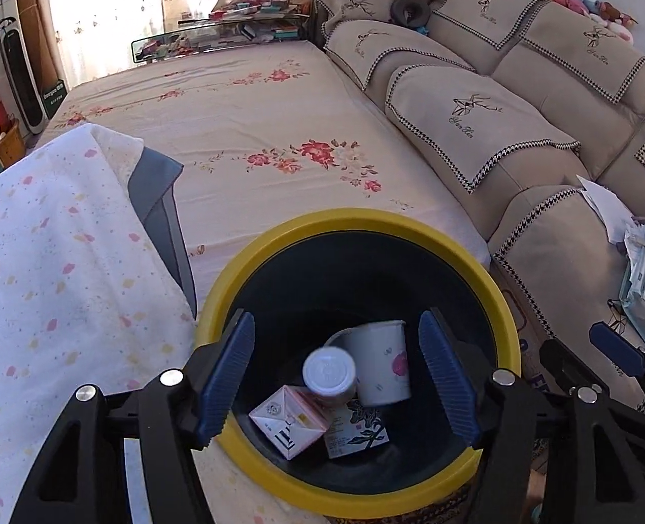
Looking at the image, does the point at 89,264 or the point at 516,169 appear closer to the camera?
the point at 89,264

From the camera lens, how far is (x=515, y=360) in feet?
0.630

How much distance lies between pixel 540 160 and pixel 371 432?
2.819ft

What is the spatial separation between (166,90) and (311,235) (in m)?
1.586

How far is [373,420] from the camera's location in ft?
1.049

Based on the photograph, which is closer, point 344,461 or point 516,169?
point 344,461

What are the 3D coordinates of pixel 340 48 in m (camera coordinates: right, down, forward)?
(0.086, -1.131, 1.380)

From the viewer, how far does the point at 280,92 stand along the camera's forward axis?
1.311 metres

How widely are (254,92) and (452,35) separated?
1128mm

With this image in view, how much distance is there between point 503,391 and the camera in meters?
0.068

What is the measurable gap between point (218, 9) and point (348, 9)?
3.607 feet

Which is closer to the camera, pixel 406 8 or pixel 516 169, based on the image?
pixel 516 169

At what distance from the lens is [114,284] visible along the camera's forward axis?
180 mm

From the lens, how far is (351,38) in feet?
4.177

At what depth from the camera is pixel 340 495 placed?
5.82 inches

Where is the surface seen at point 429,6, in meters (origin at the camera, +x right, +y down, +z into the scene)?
(0.651, -1.570, 1.363)

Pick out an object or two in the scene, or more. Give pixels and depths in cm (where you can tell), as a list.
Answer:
- dotted white cloth (32, 290)
- white paper cup (383, 370): 28.7 cm
- floral bed (255, 128): 111.7 cm
- white-lidded jar (329, 370)
- pink carton (287, 419): 21.1 cm
- yellow-rimmed dark trash bin (255, 254): 22.7 cm

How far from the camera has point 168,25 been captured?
1663mm
